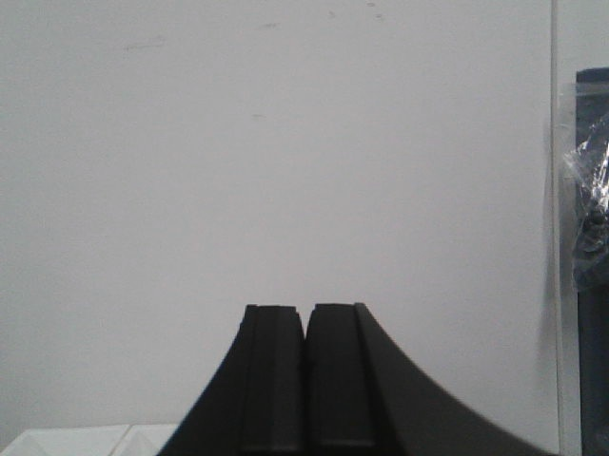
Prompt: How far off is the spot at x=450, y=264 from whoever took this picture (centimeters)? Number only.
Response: 67.4

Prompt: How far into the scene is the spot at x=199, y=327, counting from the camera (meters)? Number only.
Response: 0.709

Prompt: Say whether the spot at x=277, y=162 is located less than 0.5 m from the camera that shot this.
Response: no

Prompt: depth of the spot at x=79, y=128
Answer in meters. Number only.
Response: 0.691

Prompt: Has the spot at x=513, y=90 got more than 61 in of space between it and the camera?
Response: no

